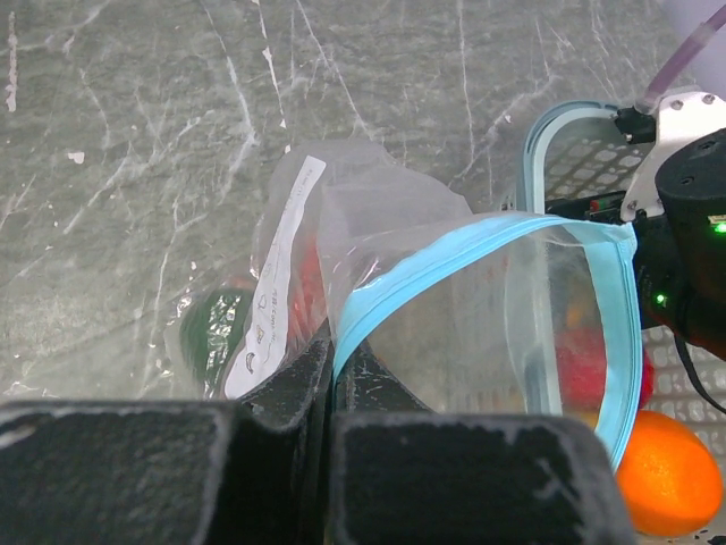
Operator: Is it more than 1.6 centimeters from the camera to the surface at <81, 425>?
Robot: Yep.
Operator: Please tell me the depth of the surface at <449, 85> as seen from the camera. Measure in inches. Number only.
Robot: 19.7
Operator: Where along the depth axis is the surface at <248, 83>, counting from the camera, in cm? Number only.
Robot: 43.4
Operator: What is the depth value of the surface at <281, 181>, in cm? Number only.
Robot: 40.1
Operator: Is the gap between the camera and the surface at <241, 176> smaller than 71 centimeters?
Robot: Yep.
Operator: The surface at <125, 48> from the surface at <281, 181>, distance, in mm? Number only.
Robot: 197
